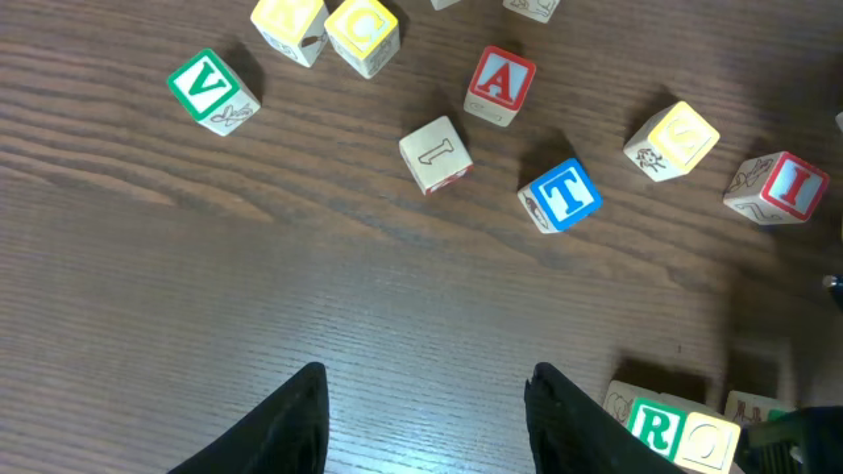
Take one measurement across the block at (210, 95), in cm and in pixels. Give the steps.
True size ≈ 3.1 cm
Edges: (190, 112), (236, 75)
Apparent size = sqrt((236 - 190)^2 + (112 - 75)^2) = 59 px
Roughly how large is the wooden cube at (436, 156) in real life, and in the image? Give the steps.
True size ≈ 3.2 cm
Edges: (421, 129), (450, 182)
Apparent size = sqrt((450 - 421)^2 + (182 - 129)^2) = 60 px
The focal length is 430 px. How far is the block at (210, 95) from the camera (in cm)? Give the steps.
Depth = focal length * true size / apparent size = 430 * 3.1 / 59 = 22.6 cm
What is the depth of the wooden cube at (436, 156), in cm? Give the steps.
Depth = focal length * true size / apparent size = 430 * 3.2 / 60 = 22.9 cm
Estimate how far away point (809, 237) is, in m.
0.260
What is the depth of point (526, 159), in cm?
25.8
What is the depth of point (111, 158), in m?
0.255
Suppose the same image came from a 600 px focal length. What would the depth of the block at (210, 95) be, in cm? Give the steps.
Depth = focal length * true size / apparent size = 600 * 3.1 / 59 = 31.5 cm
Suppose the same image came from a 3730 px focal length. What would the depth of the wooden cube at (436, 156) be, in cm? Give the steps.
Depth = focal length * true size / apparent size = 3730 * 3.2 / 60 = 198.9 cm
